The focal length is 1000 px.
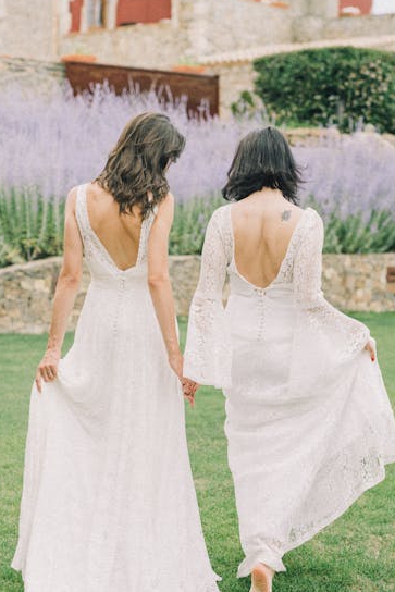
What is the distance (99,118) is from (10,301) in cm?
331

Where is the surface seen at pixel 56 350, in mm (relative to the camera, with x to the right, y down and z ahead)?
(-507, 197, 3602)

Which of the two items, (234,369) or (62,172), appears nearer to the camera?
(234,369)

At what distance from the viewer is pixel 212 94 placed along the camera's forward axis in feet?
64.6

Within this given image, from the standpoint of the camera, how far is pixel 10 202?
10143mm

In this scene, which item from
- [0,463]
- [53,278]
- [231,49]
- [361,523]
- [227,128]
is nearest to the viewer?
[361,523]

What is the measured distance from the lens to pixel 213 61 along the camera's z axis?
22.8 meters

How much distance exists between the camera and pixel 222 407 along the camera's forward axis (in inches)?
277

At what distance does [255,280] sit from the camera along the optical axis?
3808 millimetres

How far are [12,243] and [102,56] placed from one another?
54.9ft

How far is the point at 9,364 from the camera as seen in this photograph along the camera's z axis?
319 inches

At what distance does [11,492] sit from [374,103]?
15.9 m

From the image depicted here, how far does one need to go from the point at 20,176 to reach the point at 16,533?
6.29 meters

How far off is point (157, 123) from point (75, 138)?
25.6 ft

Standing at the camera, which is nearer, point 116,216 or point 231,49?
point 116,216

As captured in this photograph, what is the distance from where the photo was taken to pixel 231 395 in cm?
390

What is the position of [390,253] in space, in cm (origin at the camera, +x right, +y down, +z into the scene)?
(239, -53, 1243)

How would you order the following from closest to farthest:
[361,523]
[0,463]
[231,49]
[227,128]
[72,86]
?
[361,523]
[0,463]
[227,128]
[72,86]
[231,49]

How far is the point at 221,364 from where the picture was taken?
3.75 metres

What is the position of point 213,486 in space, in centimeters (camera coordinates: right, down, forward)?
(8, 98, 516)

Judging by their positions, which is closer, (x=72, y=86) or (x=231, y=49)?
(x=72, y=86)

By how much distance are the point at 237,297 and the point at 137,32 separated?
22523 millimetres

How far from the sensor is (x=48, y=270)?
9.74m
